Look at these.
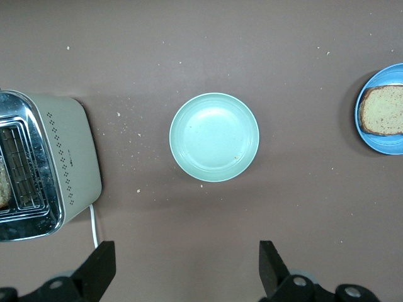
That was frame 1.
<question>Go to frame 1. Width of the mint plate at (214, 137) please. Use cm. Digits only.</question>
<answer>20.0</answer>
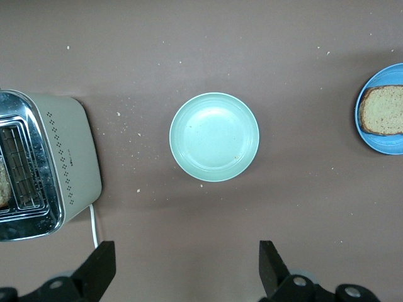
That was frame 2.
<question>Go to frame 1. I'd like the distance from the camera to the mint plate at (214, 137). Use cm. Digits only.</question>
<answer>55.8</answer>
